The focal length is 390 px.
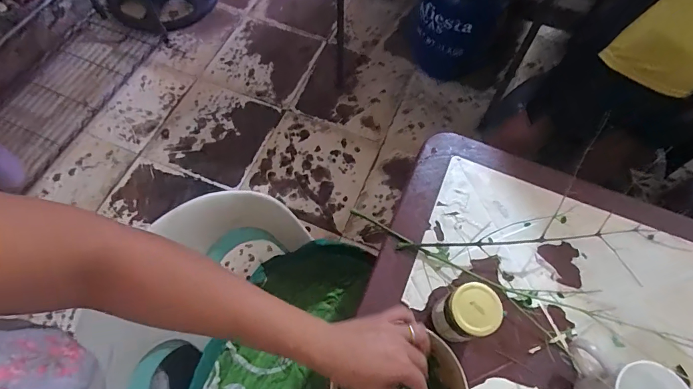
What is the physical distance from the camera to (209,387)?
581mm

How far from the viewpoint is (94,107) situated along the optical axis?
1.528 meters

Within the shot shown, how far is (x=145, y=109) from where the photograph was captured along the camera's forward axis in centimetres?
155.8

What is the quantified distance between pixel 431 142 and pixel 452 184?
8.0cm

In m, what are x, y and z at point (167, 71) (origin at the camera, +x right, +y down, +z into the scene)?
(-0.751, -0.518, 1.655)

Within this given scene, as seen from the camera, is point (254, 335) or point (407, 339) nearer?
point (254, 335)

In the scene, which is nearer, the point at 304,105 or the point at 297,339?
the point at 297,339

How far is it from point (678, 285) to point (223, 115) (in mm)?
1445

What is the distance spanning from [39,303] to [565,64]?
1088 mm

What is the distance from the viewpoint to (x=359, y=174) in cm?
143.5

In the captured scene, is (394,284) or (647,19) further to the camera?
(647,19)

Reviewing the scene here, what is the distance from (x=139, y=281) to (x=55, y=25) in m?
1.836

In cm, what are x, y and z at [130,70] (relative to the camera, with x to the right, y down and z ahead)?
(-91.4, -52.4, 166.7)

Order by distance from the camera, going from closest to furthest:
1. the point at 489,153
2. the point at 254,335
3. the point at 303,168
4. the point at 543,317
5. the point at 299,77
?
the point at 254,335
the point at 543,317
the point at 489,153
the point at 303,168
the point at 299,77

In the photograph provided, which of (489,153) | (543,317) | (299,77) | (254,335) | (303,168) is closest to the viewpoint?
(254,335)

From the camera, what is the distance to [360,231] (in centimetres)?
136.3

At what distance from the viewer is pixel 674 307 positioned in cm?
56.3

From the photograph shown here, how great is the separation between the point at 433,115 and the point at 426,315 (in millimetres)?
1149

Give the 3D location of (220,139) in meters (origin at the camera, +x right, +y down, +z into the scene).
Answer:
(-0.479, -0.210, 1.499)

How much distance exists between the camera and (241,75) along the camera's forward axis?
1.639 metres

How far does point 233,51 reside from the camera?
169.4 centimetres

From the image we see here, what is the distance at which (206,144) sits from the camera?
148.4 centimetres

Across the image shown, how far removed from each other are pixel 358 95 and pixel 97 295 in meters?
1.380
